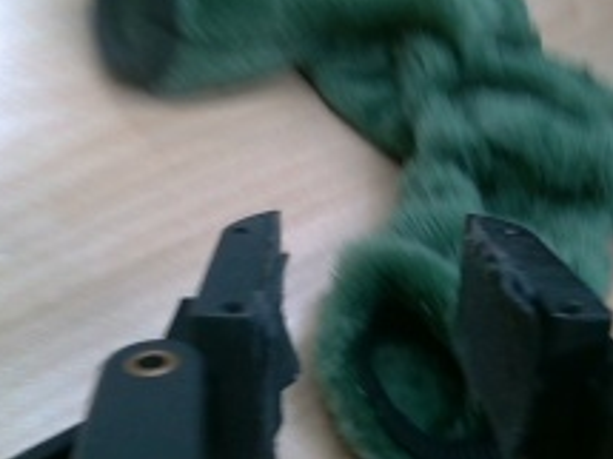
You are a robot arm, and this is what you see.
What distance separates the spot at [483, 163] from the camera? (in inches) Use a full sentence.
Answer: In this image, the depth of the spot at [483, 163] is roughly 6.6 inches.
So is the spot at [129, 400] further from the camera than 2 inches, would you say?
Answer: yep
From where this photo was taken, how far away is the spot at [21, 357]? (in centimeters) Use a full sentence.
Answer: The spot at [21, 357] sits 11.1 centimeters from the camera.
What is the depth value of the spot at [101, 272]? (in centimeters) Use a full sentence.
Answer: The spot at [101, 272] sits 12.9 centimeters from the camera.
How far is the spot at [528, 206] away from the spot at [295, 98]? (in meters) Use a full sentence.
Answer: Between the spot at [528, 206] and the spot at [295, 98], the distance is 0.075 meters.
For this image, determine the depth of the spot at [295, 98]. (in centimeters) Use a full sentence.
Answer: The spot at [295, 98] is at a depth of 19.0 centimeters.
